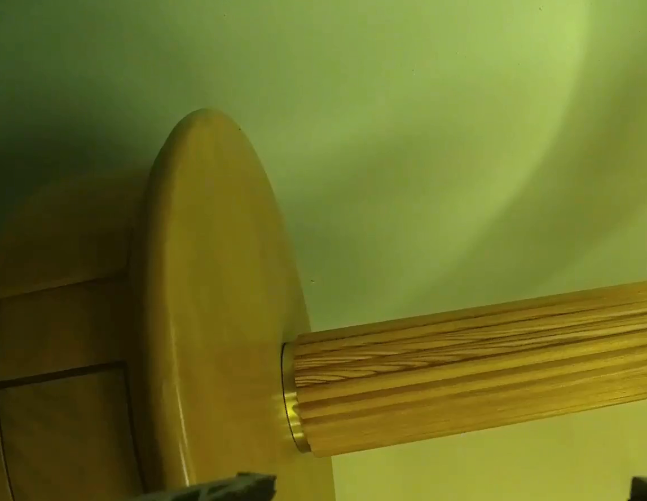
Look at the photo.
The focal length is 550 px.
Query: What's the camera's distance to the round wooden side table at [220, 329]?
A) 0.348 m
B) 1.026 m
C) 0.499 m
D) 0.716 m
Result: A
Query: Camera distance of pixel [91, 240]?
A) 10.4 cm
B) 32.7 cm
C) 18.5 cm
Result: B
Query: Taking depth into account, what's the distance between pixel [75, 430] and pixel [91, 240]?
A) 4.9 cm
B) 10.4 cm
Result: B
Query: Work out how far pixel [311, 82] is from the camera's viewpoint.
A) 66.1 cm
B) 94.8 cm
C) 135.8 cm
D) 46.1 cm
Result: A
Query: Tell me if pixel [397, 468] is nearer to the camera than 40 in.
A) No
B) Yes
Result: A
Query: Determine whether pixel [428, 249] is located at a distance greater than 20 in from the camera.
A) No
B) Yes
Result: B
